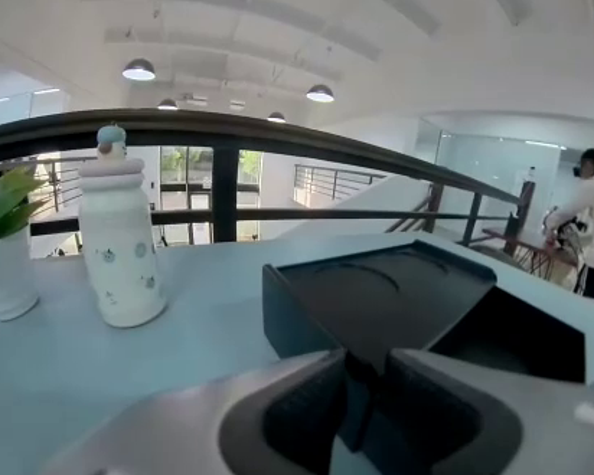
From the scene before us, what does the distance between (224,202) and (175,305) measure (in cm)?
33.7

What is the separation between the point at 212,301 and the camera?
28.7 centimetres

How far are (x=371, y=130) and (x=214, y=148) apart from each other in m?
4.730

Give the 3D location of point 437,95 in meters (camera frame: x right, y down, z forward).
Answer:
(2.136, -2.430, 2.709)

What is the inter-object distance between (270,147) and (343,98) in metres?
5.833

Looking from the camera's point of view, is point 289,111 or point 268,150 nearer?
point 268,150

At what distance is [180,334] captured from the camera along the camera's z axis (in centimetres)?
22.4

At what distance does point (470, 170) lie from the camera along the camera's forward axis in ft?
12.322

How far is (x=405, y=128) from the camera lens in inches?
136.99

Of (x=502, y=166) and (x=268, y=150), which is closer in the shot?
(x=268, y=150)

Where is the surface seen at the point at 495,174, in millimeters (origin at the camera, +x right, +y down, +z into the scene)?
(4046, -1426, 3236)

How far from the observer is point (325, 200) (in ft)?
20.661

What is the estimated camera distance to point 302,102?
6.772m

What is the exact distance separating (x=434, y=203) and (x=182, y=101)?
22.313ft

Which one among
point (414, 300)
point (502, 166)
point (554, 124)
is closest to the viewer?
point (414, 300)

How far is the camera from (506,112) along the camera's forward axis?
5.838ft

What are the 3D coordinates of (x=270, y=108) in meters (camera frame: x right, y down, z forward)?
(-1.007, -4.013, 6.521)

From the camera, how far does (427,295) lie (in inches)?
6.85

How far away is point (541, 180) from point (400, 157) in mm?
4508

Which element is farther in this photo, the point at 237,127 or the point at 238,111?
the point at 238,111

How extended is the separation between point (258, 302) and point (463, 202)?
5.013m

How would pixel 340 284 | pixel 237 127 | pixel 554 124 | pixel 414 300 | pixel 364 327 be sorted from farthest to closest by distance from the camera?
pixel 554 124
pixel 237 127
pixel 340 284
pixel 414 300
pixel 364 327

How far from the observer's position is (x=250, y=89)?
6080 millimetres
